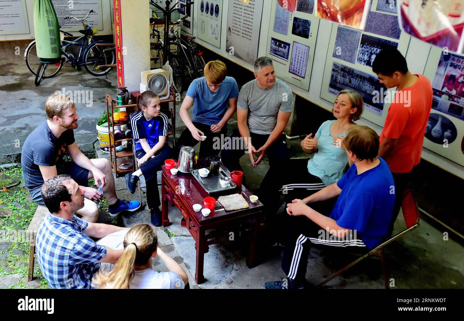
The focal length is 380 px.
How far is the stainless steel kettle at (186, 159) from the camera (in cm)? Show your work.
Edges: (187, 146), (187, 173)
Real span ≈ 26.4 cm
Span in pixels = 173 − 146 = 27 px
Depth = focal length × real span / span in pixels = 380 × 26.4 / 27 = 371.6 cm
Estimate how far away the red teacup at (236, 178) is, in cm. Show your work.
Edges: (237, 170), (237, 187)
Real span ≈ 15.3 cm
Span in pixels = 187 − 170 = 17 px
Depth = focal length × real span / span in pixels = 380 × 15.3 / 17 = 342.0 cm
